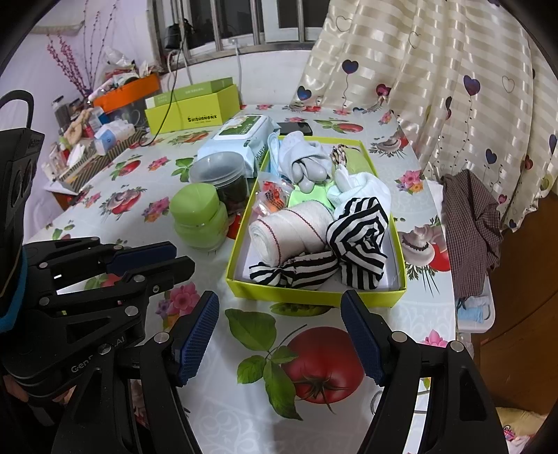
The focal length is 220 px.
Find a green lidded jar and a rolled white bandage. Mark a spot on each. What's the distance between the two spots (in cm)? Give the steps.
Green lidded jar: at (198, 217), depth ~ 19.2 cm
Rolled white bandage: at (289, 230), depth ~ 17.7 cm
Difference in the image plane ~ 8.5 cm
Depth difference = 19.2 - 17.7 = 1.5 cm
Total distance = sqrt(difference in the image plane**2 + depth difference**2) = sqrt(8.5**2 + 1.5**2) = 8.6 cm
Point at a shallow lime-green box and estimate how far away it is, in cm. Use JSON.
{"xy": [314, 297], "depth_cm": 16.6}
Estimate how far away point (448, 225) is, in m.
0.41
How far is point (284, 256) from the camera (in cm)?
17.8
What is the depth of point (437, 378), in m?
0.05
